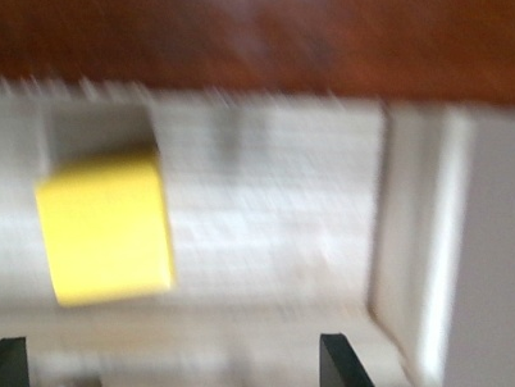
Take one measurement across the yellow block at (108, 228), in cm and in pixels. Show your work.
Real span ~ 5.2 cm
Endpoints: (44, 237), (166, 220)
Apparent span = sqrt((166 - 44)**2 + (237 - 220)**2) = 123 px
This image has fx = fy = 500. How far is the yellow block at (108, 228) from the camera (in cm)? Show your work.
Distance = focal length * real span / apparent span = 500 * 5.2 / 123 = 21.1 cm
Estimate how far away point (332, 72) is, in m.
0.163
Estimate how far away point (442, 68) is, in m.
0.166
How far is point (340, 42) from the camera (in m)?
0.162
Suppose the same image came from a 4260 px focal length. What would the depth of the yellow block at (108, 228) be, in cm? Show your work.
Distance = focal length * real span / apparent span = 4260 * 5.2 / 123 = 180.1 cm
